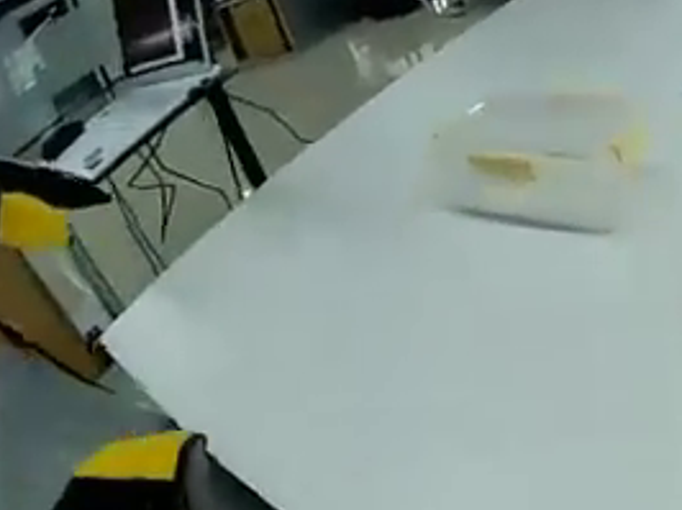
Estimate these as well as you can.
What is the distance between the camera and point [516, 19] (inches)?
Approx. 36.7 in
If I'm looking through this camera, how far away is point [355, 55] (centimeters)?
Approx. 381.7 cm
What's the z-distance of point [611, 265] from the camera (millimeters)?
Approx. 363 mm
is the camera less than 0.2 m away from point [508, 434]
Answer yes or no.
No
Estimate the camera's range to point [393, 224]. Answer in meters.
Approx. 0.530 m
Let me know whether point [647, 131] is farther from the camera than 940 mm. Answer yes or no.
No
